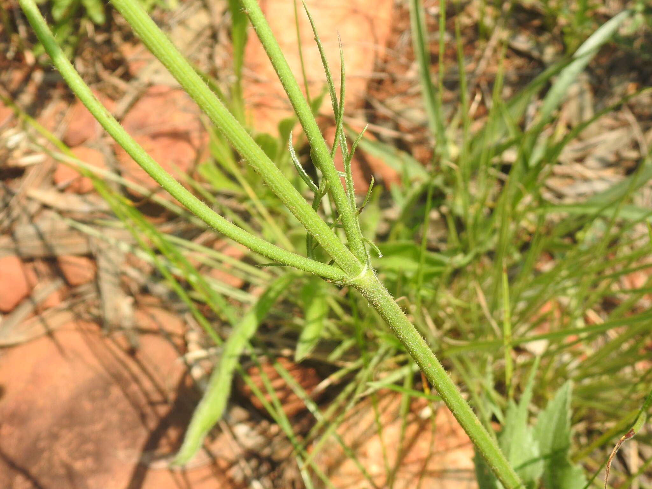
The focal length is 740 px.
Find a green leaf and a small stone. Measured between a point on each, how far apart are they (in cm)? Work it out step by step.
Green leaf: pixel (225, 371), depth ≈ 21.2 cm
Small stone: pixel (76, 269), depth ≈ 27.7 cm
Gap in the image plane ≈ 7.0 cm
Depth gap = 27.7 − 21.2 = 6.5 cm
Straight-line distance = √(gap in the image plane² + depth gap²) = √(7.0² + 6.5²) = 9.6 cm
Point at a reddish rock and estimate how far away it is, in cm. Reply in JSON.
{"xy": [164, 133], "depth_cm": 28.7}
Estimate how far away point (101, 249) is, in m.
0.276
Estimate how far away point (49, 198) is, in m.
0.285
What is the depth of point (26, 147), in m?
0.295
